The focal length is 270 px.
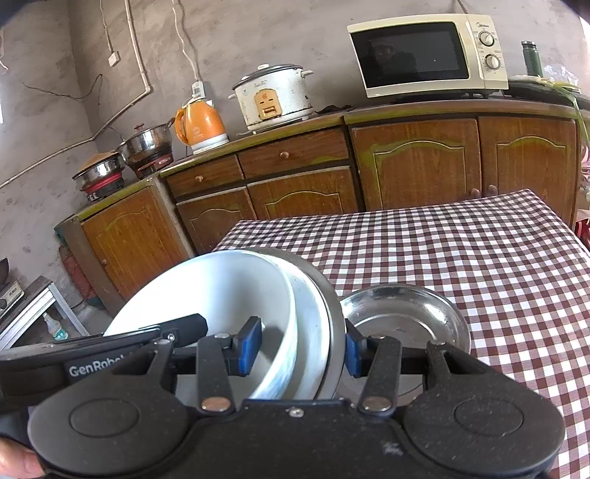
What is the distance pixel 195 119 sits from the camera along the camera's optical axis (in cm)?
96.7

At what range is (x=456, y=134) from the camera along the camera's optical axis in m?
0.602

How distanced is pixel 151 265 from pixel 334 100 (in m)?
1.115

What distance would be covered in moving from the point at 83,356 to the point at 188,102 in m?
1.181

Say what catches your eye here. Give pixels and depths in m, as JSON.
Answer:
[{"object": "separate steel plate", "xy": [405, 321], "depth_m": 0.356}, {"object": "checked tablecloth", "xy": [479, 265], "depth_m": 0.404}, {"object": "steel basin", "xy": [329, 295], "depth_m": 0.129}]

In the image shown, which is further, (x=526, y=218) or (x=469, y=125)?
(x=469, y=125)

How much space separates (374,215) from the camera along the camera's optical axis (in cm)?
67.7

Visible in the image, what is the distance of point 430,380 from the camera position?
0.070m

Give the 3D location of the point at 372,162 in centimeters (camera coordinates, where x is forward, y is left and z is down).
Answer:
(74.0, -22.3, -27.6)

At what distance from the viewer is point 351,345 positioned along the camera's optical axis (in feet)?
0.343

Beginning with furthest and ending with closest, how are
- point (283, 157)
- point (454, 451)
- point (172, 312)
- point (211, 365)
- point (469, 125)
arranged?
point (283, 157) → point (469, 125) → point (172, 312) → point (211, 365) → point (454, 451)

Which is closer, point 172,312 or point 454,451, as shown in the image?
point 454,451

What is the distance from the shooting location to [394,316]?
0.369 m

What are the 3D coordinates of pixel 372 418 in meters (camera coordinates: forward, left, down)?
(0.053, -0.017, 0.037)

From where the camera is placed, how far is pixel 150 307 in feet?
0.515

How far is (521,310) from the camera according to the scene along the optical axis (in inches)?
11.54

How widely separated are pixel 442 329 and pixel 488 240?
0.271 meters

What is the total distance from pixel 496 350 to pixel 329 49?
125.3cm
